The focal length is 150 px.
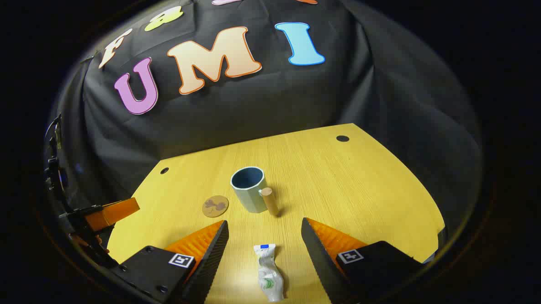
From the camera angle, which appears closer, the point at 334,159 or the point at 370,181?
the point at 370,181

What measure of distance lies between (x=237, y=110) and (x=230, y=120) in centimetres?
6.4

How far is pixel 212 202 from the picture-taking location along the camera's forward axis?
391 mm

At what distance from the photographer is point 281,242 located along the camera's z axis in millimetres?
254

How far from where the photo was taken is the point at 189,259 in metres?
0.05

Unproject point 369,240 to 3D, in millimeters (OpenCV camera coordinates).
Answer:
(214, 205, 195)

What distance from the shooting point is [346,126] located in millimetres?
685

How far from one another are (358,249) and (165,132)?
2.727ft

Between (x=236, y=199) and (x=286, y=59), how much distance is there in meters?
0.62

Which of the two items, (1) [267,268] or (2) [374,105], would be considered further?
(2) [374,105]

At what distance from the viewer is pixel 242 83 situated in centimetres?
54.0

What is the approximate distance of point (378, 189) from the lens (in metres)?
0.31

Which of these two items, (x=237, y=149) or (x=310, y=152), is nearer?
(x=310, y=152)

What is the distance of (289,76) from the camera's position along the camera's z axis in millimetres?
540

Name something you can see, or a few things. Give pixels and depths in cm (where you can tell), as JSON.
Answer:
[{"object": "cup", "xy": [250, 189], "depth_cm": 29.4}, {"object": "worktop", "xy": [363, 183], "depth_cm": 34.4}, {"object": "coaster", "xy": [215, 206], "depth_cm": 37.8}, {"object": "toothpaste", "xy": [269, 272]}]

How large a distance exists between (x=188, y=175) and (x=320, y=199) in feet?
1.71

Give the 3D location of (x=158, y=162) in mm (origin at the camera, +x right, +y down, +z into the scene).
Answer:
(-698, 65, 713)

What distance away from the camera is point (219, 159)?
61.7 centimetres
